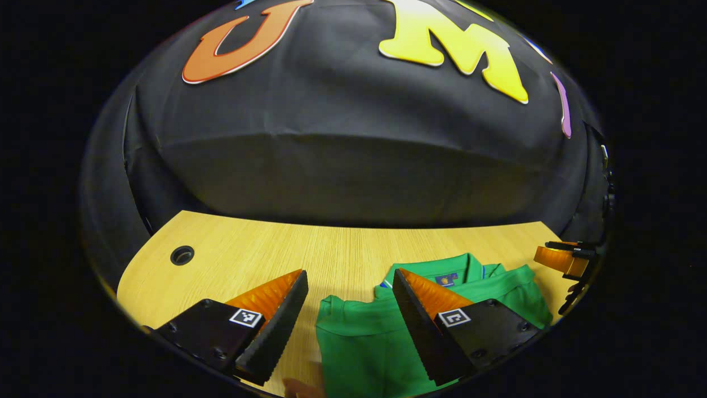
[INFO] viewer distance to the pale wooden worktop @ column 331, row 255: 0.245m
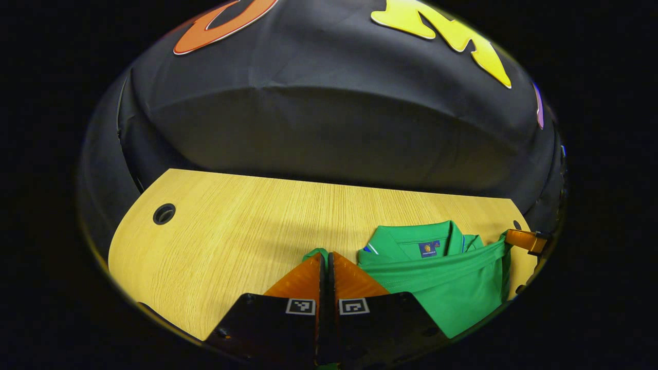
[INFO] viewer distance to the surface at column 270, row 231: 0.191m
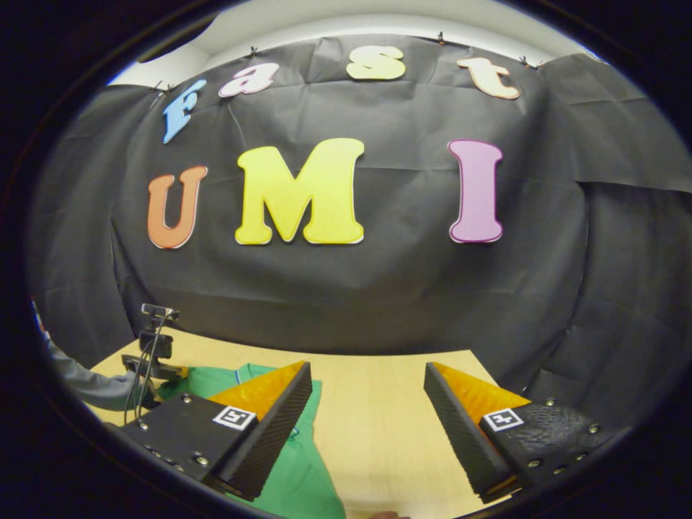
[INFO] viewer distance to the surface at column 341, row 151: 0.551m
